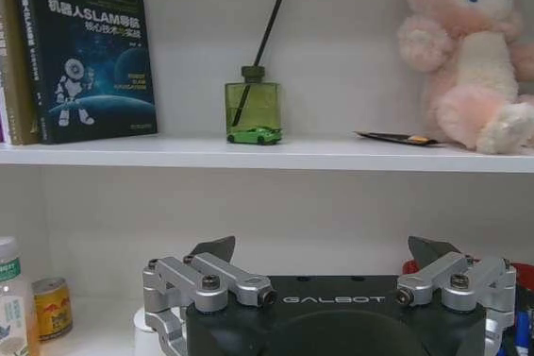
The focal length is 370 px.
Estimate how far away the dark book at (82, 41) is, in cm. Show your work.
True size ≈ 19.2 cm
Opposite edges: (24, 49), (146, 34)
Size in pixels = sqrt((146 - 24)^2 + (49 - 34)^2) = 123 px
Distance from the camera = focal length * true size / size in pixels = 370 * 19.2 / 123 = 57.8 cm
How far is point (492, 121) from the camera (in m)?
0.409
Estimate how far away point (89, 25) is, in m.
0.559
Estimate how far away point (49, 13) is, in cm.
50.7
